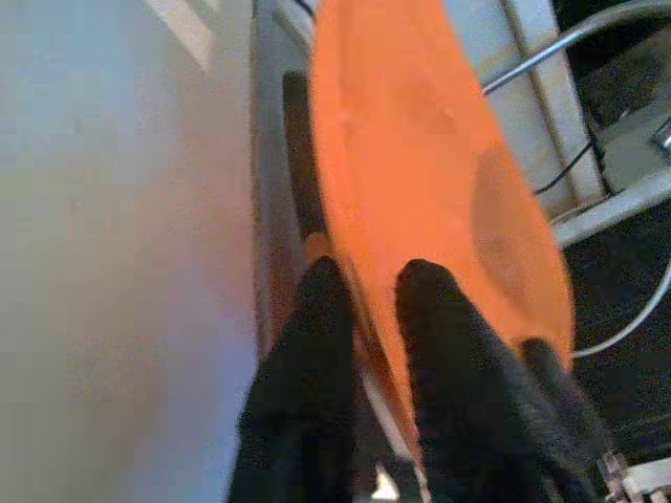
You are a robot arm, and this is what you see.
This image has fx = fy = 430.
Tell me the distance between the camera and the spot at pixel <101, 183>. 5.4 inches
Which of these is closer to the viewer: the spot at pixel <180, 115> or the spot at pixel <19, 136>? the spot at pixel <19, 136>
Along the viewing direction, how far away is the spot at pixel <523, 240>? 9.7 inches
